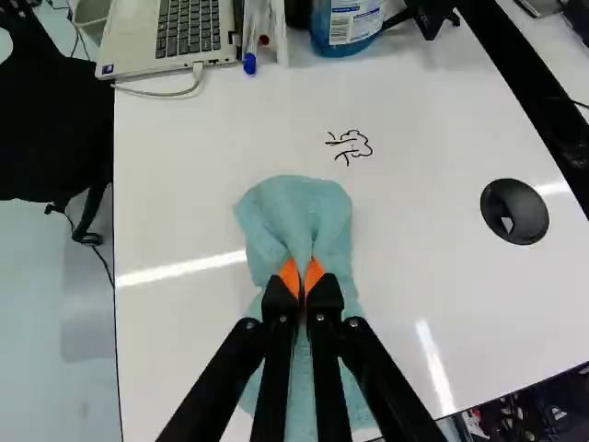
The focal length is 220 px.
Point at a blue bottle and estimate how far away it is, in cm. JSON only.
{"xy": [344, 25], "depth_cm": 30.2}
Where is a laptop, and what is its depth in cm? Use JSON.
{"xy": [152, 36], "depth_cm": 34.8}
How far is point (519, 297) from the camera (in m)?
0.248
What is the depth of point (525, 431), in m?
0.678
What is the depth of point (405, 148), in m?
0.305
